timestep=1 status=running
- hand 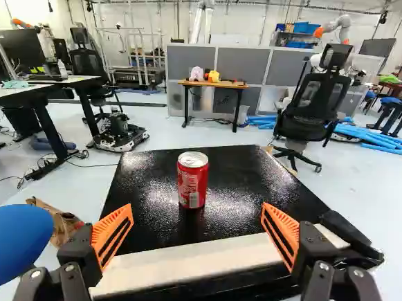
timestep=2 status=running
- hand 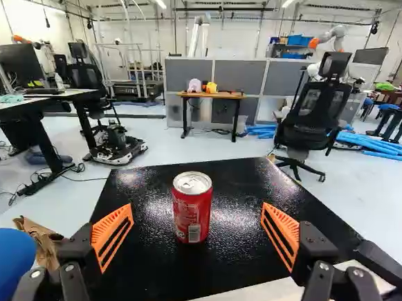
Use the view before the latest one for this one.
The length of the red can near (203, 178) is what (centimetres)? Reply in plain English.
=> I'd guess 11.3 centimeters.
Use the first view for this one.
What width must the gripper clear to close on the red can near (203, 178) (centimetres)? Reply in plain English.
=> Looks like 5.6 centimeters.
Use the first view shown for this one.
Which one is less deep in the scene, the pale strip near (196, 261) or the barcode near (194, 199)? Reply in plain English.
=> The pale strip is nearer.
